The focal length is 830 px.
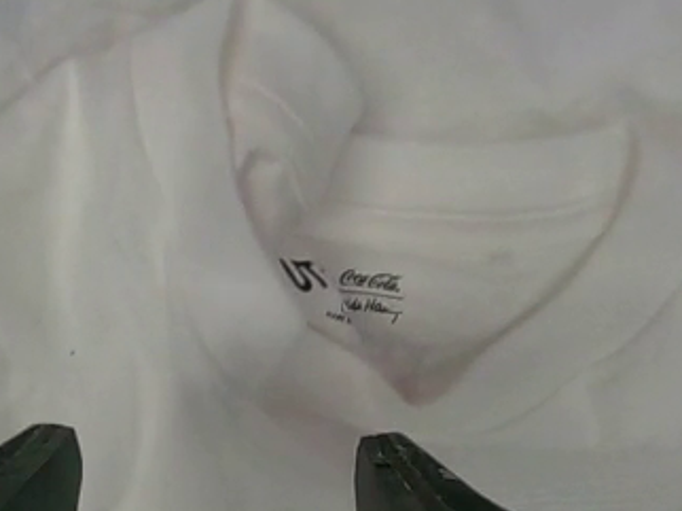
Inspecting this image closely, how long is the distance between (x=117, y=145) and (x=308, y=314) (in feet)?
0.22

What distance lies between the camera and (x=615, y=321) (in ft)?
0.78

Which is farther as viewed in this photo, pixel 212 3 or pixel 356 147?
pixel 356 147

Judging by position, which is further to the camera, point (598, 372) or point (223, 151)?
point (598, 372)

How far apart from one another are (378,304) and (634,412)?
0.270 feet

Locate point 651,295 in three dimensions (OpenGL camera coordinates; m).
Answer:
(0.084, -0.012, -0.235)

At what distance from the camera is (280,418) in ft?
0.77

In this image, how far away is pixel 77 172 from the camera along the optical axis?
20.1 centimetres

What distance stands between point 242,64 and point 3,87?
56mm

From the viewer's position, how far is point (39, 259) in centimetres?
20.1

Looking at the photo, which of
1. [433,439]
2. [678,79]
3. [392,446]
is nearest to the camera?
[392,446]

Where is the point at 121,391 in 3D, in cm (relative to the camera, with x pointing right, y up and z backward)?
(-5.9, -3.6, -21.4)

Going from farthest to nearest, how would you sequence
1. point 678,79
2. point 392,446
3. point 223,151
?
point 678,79 > point 223,151 > point 392,446

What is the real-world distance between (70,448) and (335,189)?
0.348 feet

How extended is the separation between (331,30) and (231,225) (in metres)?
0.05

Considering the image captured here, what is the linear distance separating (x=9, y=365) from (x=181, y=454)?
0.06 metres

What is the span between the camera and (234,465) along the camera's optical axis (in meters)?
0.23

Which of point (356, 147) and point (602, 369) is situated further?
point (602, 369)

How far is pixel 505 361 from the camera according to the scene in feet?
0.78

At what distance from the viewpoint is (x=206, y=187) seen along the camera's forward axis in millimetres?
197

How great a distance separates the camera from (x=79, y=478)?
143 mm

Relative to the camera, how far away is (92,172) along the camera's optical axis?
0.20 m

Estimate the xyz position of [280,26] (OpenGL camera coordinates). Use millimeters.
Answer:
(-15, 54, -202)
